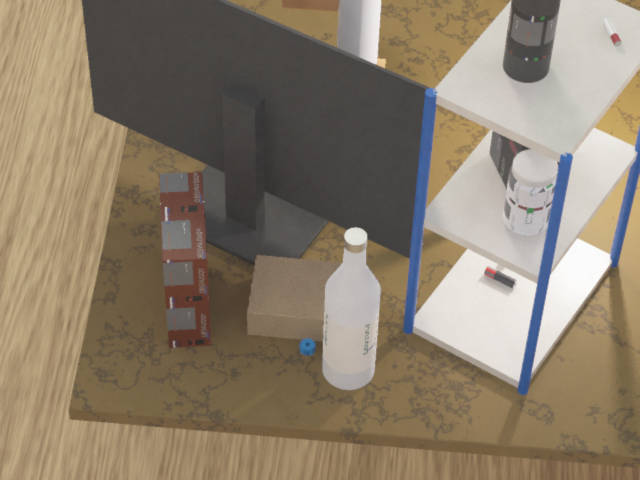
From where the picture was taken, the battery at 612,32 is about 2.35 m away.
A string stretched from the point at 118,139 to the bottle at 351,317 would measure 1.80 m.
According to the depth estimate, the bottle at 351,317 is 2.47 m from the camera.
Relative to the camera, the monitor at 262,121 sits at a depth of 2.61 m.
